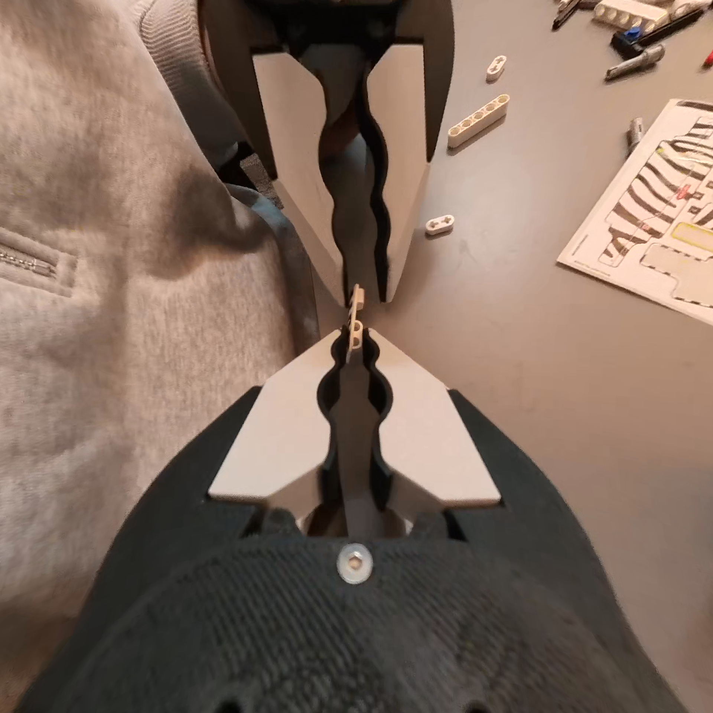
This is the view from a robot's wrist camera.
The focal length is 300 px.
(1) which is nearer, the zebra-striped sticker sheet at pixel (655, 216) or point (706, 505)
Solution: point (706, 505)
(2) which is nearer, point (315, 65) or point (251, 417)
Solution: point (251, 417)
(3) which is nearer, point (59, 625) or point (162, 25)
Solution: point (59, 625)
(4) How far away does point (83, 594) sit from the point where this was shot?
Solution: 110 millimetres
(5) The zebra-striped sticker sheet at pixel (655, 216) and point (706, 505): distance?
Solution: 122 millimetres
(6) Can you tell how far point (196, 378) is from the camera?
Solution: 152 millimetres
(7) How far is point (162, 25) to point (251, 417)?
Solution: 236 millimetres
